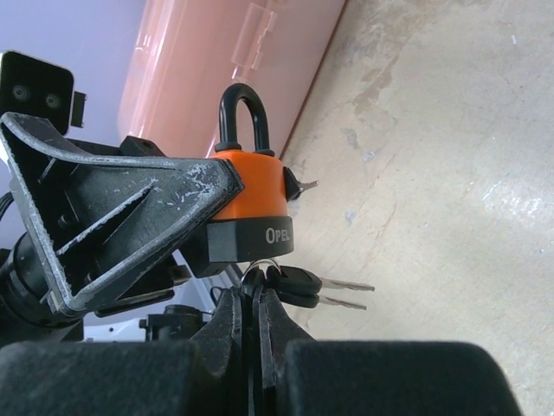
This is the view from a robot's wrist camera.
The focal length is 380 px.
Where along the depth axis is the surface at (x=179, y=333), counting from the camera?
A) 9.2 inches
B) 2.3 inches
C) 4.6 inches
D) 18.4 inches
D)
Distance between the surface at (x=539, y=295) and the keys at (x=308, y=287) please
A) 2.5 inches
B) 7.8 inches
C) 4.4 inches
B)
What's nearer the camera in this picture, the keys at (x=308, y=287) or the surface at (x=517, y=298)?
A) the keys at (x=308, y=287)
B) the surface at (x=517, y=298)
A)
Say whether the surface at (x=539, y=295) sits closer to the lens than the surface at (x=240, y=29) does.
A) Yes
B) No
A)
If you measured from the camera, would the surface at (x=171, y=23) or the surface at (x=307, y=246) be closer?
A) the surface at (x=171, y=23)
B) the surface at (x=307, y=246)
A)
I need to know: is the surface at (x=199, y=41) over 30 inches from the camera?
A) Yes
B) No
B)
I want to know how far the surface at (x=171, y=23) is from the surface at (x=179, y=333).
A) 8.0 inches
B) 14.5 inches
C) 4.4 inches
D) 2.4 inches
B)
